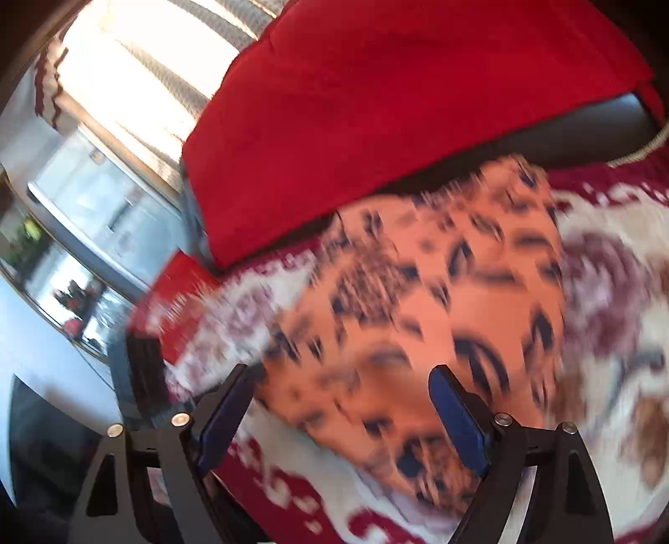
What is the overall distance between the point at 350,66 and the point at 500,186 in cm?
36.6

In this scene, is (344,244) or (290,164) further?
(290,164)

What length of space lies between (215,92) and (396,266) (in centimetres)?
78.5

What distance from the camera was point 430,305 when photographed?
172mm

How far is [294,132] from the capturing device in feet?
1.56

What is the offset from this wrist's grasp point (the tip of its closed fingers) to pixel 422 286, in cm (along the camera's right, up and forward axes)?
(6.2, 4.0, 5.9)

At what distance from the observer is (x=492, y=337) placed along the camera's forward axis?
12.6cm

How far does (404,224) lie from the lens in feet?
0.84

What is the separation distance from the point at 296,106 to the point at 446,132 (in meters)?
0.32

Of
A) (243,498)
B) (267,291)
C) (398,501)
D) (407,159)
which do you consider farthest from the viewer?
(267,291)

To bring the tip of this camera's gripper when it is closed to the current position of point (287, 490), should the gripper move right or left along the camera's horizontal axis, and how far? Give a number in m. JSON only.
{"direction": "left", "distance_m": 0.053}

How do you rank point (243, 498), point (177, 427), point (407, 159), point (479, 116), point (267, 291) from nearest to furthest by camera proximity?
point (177, 427), point (243, 498), point (479, 116), point (407, 159), point (267, 291)

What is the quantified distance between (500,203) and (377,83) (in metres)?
0.33

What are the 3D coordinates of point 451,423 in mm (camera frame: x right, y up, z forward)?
(45, -53, 88)

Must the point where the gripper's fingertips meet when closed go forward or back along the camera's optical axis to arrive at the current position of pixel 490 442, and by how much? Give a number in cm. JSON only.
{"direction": "back", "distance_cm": 6.7}

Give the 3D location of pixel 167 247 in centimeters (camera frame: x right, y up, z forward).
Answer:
(-91.2, 23.5, 116.4)

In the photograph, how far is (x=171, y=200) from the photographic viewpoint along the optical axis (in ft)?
3.67

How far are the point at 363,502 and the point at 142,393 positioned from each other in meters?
0.20

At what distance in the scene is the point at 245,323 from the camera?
1.551ft

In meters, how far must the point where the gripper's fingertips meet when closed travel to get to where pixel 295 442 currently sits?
0.17

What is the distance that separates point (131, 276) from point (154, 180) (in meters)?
0.52

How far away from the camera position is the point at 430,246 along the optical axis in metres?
0.21

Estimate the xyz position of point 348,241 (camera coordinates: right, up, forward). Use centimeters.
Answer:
(1.1, 5.6, 29.0)

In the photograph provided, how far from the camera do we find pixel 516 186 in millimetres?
187

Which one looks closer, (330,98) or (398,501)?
(398,501)

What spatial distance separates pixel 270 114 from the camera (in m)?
0.49
